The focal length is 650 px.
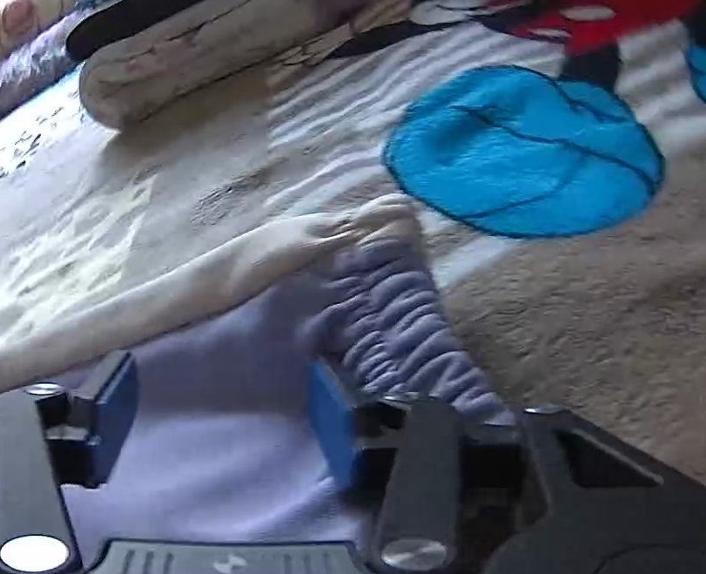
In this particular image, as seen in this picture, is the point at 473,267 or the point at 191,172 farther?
the point at 191,172

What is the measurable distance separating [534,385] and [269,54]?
0.361 metres

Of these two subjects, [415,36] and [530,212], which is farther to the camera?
[415,36]

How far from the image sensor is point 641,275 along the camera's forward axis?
14.1 cm

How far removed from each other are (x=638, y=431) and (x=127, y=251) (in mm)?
261

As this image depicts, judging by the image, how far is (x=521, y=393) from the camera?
0.451 ft

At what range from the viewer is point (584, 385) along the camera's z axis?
130 millimetres

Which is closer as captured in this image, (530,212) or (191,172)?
(530,212)

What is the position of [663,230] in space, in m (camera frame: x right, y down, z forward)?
(0.077, -0.012, 0.146)

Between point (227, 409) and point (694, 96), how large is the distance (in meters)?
0.162

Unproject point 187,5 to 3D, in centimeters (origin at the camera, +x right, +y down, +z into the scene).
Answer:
(-11.3, -19.9, 41.7)

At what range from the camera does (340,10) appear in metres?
0.411

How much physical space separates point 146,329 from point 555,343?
10.6 centimetres

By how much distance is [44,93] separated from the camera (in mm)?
1115

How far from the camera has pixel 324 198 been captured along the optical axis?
24.5 centimetres

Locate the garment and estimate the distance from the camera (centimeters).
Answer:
[216,323], 15.5 centimeters

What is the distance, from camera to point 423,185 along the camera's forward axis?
0.717ft

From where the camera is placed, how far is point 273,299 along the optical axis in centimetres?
14.5
